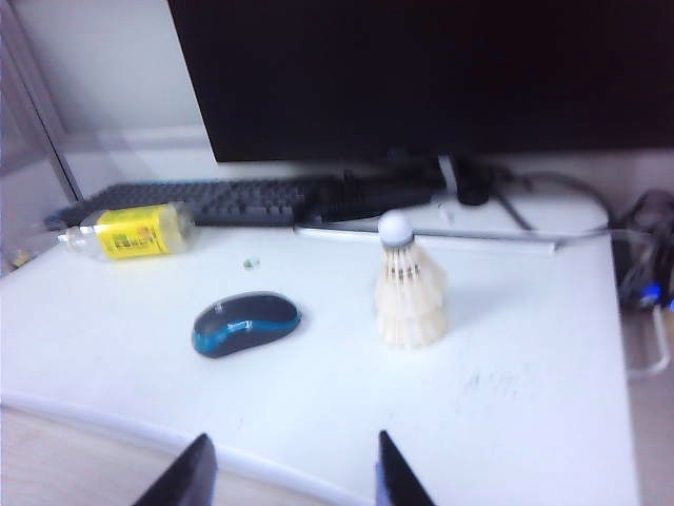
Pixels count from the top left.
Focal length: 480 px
The mouse located at (x=242, y=322) is on the left or the right of the end effector?
Left

How far forward must the end effector still travel before its fingertips draw level with the mouse located at (x=242, y=322)?
26.1 cm

